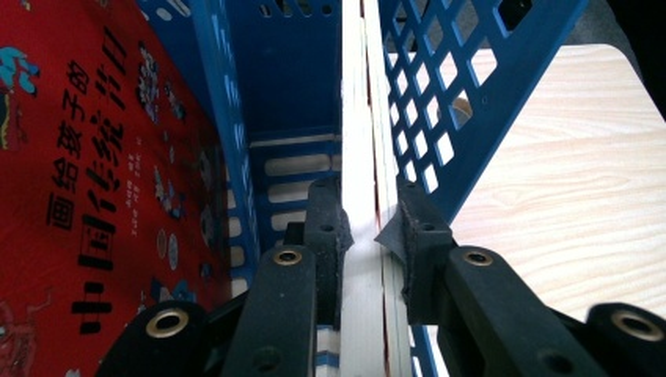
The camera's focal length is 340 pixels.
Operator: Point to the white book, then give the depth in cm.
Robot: (362, 157), 10 centimetres
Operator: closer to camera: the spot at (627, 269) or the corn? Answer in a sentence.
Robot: This photo doesn't show any corn.
